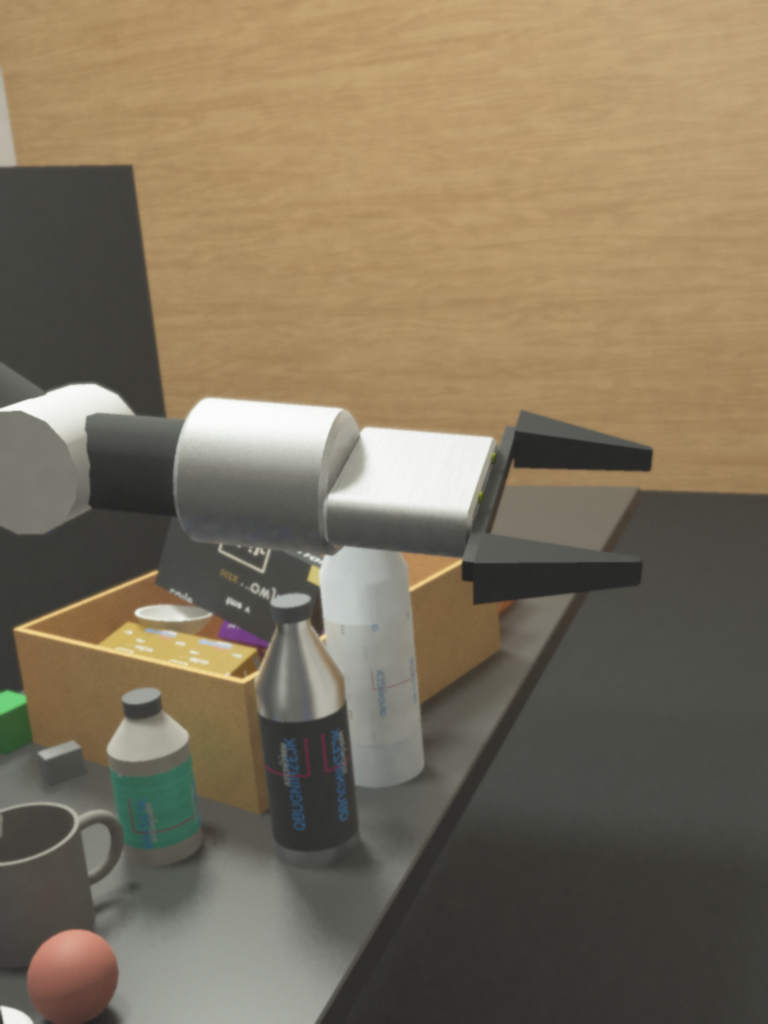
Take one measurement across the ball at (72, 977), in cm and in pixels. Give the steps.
Actual size: about 5.6 cm
Opposite edges: (27, 977), (118, 977)
Size in pixels = 118 - 27 = 91 px
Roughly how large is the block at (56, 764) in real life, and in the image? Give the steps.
Actual size: about 3.8 cm
Opposite edges: (40, 770), (82, 756)
Size in pixels = sqrt((82 - 40)^2 + (770 - 756)^2) = 44 px
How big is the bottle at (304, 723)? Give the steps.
Actual size: about 21.3 cm
Opposite edges: (289, 594), (321, 867)
Size in pixels = sqrt((321 - 289)^2 + (867 - 594)^2) = 275 px
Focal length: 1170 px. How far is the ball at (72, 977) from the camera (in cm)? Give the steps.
Depth = focal length * actual size / size in pixels = 1170 * 5.6 / 91 = 72.0 cm
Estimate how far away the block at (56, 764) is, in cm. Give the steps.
Depth = focal length * actual size / size in pixels = 1170 * 3.8 / 44 = 101.0 cm
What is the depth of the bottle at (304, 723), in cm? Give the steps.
Depth = focal length * actual size / size in pixels = 1170 * 21.3 / 275 = 90.6 cm
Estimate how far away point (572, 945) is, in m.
1.863
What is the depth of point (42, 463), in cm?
51.1
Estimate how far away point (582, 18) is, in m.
4.119
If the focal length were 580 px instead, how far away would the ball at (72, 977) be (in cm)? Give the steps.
Depth = focal length * actual size / size in pixels = 580 * 5.6 / 91 = 35.7 cm
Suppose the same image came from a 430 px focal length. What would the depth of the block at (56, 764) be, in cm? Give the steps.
Depth = focal length * actual size / size in pixels = 430 * 3.8 / 44 = 37.1 cm
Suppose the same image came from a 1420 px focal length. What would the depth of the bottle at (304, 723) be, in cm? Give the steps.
Depth = focal length * actual size / size in pixels = 1420 * 21.3 / 275 = 110.0 cm
